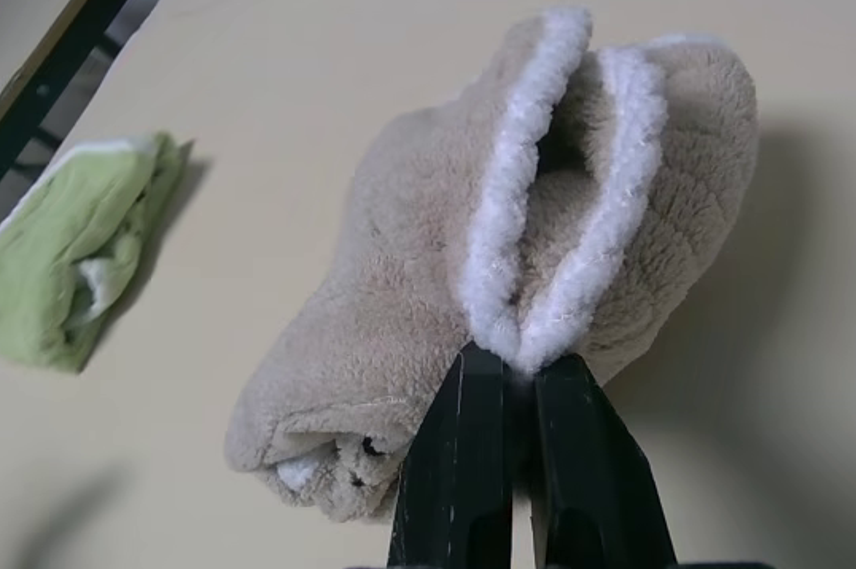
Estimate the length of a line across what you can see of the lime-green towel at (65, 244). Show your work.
Physical size: about 15.3 cm
Opposite edges: (4, 354), (124, 139)
Apparent size = sqrt((124 - 4)^2 + (354 - 139)^2) = 246 px
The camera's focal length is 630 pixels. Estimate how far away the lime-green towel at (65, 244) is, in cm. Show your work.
Distance from the camera = focal length * physical size / apparent size = 630 * 15.3 / 246 = 39.2 cm
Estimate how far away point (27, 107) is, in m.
1.03
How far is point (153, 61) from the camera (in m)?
0.61
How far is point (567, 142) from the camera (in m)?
0.13
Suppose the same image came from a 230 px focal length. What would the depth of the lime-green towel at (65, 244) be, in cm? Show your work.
Distance from the camera = focal length * physical size / apparent size = 230 * 15.3 / 246 = 14.3 cm
